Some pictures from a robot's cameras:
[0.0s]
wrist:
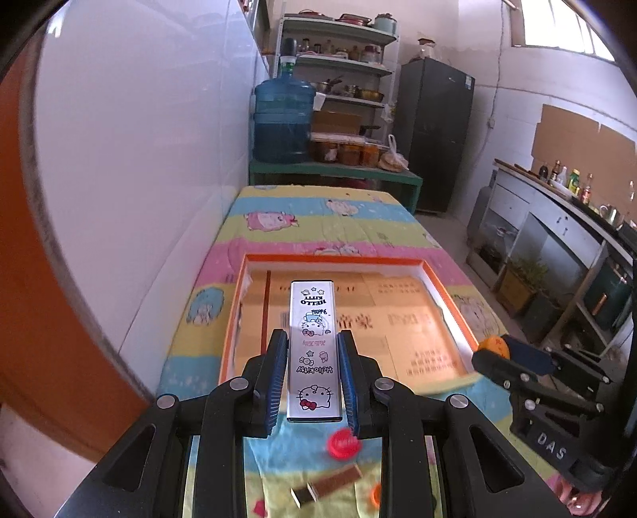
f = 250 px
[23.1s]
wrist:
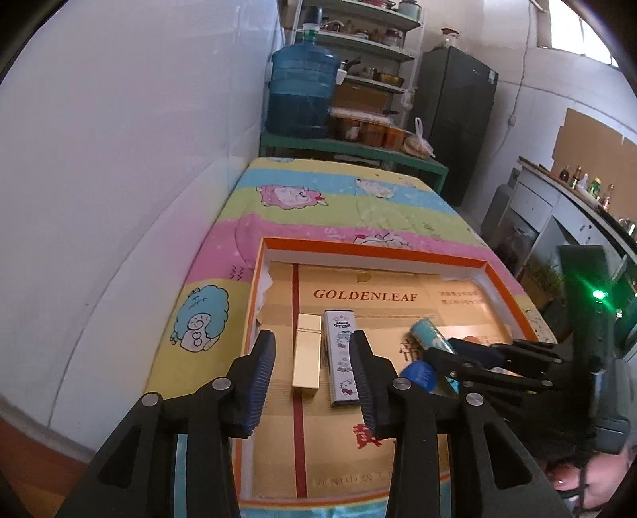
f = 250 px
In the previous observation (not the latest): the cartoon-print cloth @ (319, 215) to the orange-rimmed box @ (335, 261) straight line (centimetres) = 23
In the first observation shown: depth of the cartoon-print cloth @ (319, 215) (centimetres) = 58
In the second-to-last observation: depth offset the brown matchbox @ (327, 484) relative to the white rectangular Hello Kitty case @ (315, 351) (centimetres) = 3
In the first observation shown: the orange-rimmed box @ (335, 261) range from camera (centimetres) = 39
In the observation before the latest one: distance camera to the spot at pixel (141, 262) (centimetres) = 20
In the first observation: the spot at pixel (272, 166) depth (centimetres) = 97
